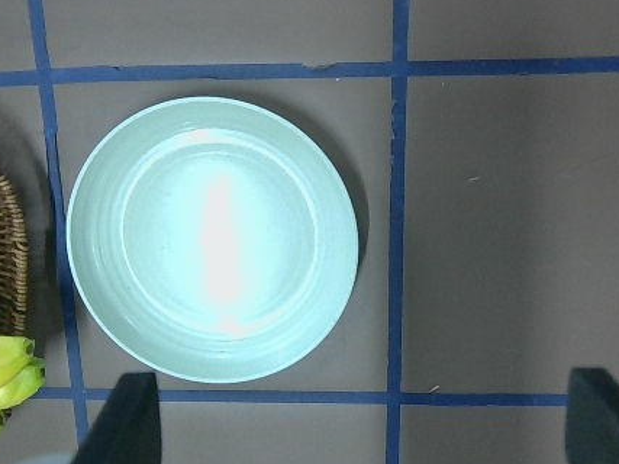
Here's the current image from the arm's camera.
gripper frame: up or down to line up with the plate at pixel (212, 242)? Down.
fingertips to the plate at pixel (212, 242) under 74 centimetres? Yes.
